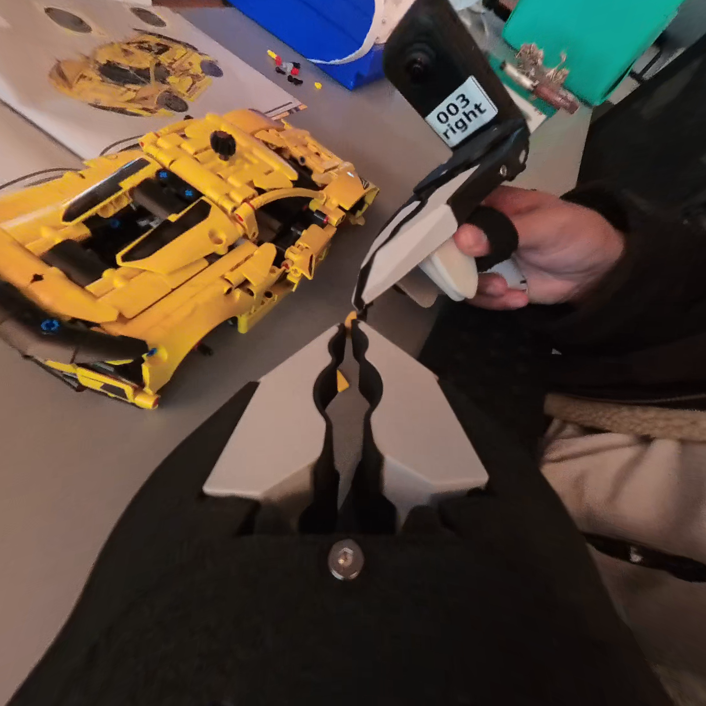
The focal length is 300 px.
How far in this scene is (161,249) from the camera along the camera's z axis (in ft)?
0.459

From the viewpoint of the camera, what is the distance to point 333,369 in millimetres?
101

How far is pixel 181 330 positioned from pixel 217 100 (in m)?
0.294

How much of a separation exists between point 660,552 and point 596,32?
1353mm

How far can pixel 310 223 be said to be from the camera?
0.215m

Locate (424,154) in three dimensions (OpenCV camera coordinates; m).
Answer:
(0.098, -0.271, 0.405)

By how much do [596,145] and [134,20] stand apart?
1.268 m

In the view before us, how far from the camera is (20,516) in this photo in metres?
0.125

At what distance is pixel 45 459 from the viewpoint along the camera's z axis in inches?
5.37

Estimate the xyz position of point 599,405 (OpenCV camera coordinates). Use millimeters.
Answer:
(218, 46, 262)

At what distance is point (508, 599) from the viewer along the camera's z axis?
0.148 ft

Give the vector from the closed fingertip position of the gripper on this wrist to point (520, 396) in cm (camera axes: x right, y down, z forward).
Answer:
(12.3, 4.7, 6.5)

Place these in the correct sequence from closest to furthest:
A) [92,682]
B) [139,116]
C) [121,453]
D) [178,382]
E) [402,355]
1. [92,682]
2. [402,355]
3. [121,453]
4. [178,382]
5. [139,116]

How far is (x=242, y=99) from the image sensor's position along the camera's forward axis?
1.043 feet

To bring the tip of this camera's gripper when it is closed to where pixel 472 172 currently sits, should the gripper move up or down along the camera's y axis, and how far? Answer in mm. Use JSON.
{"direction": "up", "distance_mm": 85}

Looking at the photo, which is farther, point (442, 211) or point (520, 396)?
point (520, 396)

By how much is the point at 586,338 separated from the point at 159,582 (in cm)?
31.7

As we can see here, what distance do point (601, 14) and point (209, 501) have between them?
1447mm

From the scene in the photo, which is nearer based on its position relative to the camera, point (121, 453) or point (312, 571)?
point (312, 571)

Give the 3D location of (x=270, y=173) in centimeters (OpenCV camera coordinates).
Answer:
(-4.9, -10.8, 17.7)

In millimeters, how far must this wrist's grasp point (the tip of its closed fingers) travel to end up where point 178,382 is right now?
107

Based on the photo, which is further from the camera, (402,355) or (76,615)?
(402,355)

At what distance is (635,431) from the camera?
0.234m

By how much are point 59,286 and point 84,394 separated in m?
0.059

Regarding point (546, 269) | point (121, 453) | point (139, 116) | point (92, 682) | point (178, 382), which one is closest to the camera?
point (92, 682)

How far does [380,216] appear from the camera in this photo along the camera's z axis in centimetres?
30.8

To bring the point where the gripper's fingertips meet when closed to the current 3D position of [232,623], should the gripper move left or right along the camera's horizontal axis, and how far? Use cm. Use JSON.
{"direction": "left", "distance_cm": 1.7}
